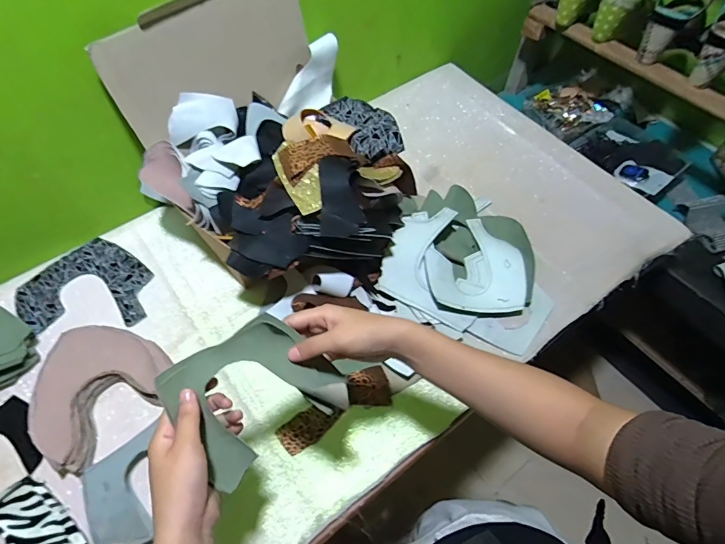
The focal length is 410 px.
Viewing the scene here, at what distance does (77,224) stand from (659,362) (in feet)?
4.501

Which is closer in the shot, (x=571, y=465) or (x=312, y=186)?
(x=571, y=465)

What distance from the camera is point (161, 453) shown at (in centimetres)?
33.2

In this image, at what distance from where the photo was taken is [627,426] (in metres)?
0.314

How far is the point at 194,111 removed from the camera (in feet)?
1.975

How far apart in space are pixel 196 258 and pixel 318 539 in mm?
461

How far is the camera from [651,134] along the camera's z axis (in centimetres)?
103.9

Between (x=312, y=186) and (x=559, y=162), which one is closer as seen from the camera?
(x=312, y=186)

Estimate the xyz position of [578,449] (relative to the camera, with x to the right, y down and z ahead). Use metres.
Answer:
(0.188, 0.155, 0.358)

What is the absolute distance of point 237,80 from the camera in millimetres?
636

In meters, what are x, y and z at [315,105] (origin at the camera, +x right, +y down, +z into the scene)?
(-0.087, -0.302, 0.737)

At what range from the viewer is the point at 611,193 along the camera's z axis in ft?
2.414

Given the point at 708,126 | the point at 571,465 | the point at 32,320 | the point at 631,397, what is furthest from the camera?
the point at 631,397

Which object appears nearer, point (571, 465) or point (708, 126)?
point (571, 465)

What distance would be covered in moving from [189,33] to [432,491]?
1.250 metres

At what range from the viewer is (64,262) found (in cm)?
66.5

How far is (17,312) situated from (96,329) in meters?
0.150

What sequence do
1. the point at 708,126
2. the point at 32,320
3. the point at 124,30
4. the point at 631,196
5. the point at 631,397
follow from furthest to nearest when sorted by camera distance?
the point at 631,397 > the point at 708,126 > the point at 631,196 > the point at 32,320 > the point at 124,30

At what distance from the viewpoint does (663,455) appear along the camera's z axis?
27.9 cm

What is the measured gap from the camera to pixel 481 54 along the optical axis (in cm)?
100.8

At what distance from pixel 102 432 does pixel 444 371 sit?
0.464m

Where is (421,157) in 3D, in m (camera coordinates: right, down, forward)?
(0.115, -0.225, 0.805)

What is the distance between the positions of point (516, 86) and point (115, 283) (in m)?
1.037
